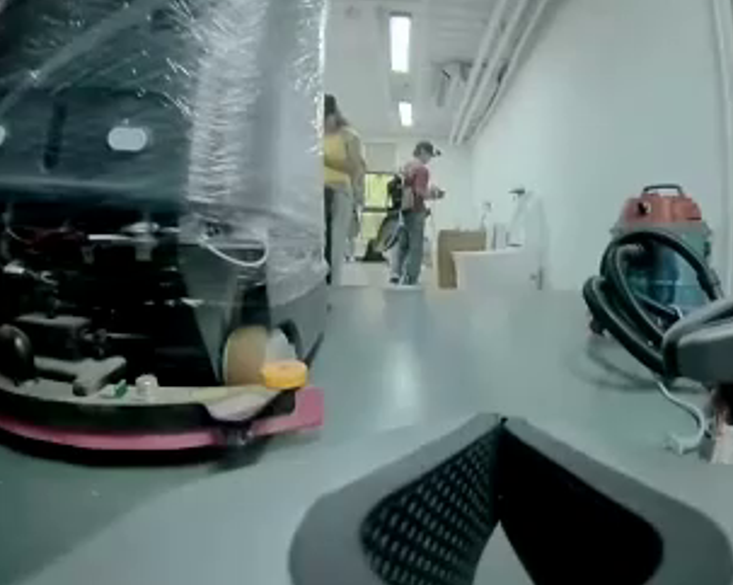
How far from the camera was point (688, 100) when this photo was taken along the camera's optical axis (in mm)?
929

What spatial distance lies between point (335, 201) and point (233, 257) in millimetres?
2153

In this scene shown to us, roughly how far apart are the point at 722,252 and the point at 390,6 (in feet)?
11.867

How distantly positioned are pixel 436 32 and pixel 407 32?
69.1cm

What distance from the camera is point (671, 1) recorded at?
89.1 centimetres

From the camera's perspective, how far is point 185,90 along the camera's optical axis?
448 mm

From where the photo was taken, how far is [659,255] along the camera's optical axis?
0.752 m

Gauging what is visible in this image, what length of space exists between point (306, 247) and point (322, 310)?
26.4cm

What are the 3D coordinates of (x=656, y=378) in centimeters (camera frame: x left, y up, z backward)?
(-56.6, -19.9, -58.1)

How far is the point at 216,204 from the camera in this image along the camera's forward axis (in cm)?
49.3

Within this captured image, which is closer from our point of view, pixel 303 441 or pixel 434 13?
pixel 303 441

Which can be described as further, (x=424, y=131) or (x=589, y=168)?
(x=424, y=131)

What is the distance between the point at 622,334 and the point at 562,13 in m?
2.891

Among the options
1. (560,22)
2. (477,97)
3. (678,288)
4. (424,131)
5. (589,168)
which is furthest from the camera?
(424,131)

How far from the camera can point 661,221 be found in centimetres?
74.7

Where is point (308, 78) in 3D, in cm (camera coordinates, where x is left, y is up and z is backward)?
(13.6, 41.4, -67.7)

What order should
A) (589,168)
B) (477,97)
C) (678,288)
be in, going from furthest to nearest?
1. (477,97)
2. (589,168)
3. (678,288)

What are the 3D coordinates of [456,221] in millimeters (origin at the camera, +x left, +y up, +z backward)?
(-1209, 991, -4918)

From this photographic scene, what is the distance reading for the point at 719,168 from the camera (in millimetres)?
821

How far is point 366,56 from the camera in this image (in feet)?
12.799

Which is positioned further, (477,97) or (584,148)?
(477,97)

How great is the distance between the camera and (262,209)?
557mm

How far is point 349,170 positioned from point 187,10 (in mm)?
2401
